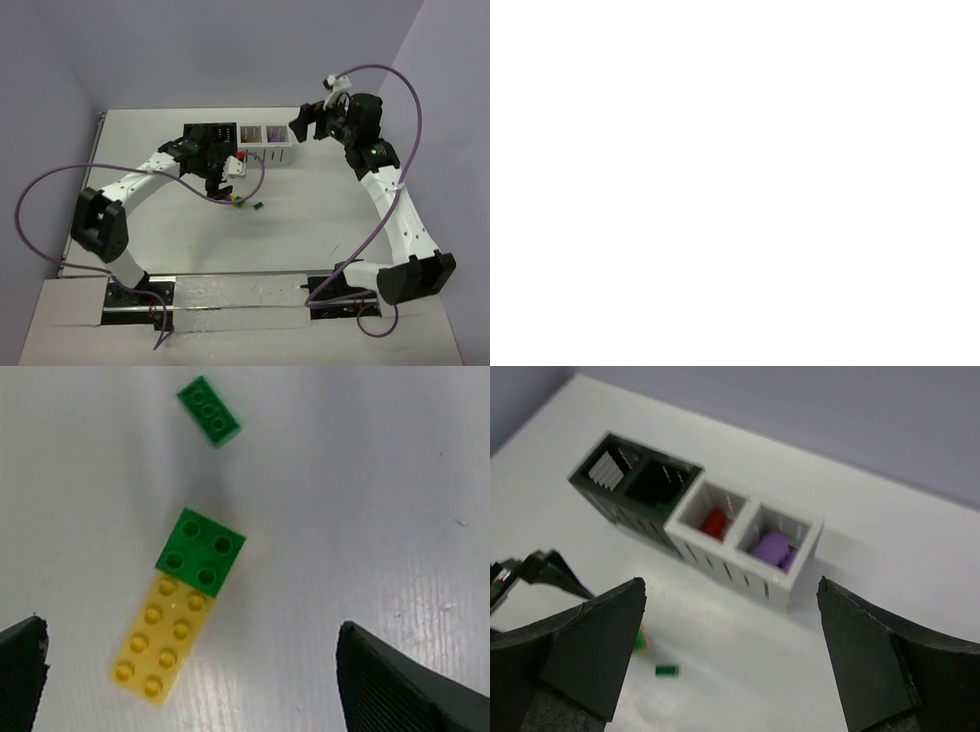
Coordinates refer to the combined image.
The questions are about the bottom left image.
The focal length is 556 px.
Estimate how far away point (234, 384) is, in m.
0.273
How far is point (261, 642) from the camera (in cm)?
27.8
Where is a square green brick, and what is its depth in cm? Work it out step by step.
Pixel: (201, 550)
Opposite edges: (169, 537), (230, 568)
Size in the image = √((230 - 169)² + (568 - 537)²) = 68 px
True size ≈ 3.1 cm
Distance from the camera = focal length × true size / size in the image = 556 × 3.1 / 68 = 25.3 cm
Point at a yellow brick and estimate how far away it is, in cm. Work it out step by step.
Pixel: (163, 640)
Opposite edges: (133, 625), (187, 652)
Size in the image = √((187 - 133)² + (652 - 625)²) = 60 px
True size ≈ 3.0 cm
Distance from the camera = focal length × true size / size in the image = 556 × 3.0 / 60 = 27.8 cm
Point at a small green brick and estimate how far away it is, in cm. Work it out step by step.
Pixel: (209, 410)
Opposite edges: (188, 385), (229, 438)
Size in the image = √((229 - 188)² + (438 - 385)²) = 67 px
True size ≈ 3.2 cm
Distance from the camera = focal length × true size / size in the image = 556 × 3.2 / 67 = 26.6 cm
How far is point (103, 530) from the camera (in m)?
0.283
